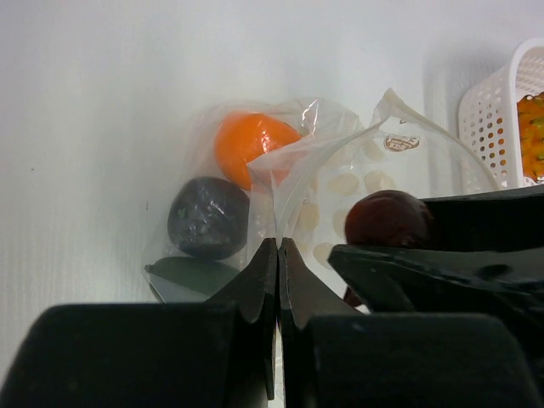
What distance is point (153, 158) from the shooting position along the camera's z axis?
0.920ft

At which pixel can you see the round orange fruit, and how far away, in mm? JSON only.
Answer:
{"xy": [246, 144], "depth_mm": 249}

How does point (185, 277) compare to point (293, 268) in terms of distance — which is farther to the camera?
point (185, 277)

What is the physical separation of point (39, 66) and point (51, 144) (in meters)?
0.06

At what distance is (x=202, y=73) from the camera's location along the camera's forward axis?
0.30 metres

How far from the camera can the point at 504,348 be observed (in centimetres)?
3.2

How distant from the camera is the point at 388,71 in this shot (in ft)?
1.28

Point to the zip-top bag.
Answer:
(340, 170)

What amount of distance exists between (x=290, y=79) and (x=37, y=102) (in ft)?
0.73

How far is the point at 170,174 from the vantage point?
0.934 feet

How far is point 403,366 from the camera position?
30mm

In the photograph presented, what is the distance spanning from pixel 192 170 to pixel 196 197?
44 millimetres

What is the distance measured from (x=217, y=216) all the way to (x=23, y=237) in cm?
14.1

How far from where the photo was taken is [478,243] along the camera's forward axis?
0.16m

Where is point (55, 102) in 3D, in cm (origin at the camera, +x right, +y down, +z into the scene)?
(-17.2, -8.0, 25.6)

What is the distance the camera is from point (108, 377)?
3.1cm

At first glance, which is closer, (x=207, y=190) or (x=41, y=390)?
(x=41, y=390)

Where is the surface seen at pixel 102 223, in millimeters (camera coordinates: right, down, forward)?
(-138, 15, 261)

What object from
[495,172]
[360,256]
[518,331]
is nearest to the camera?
[518,331]
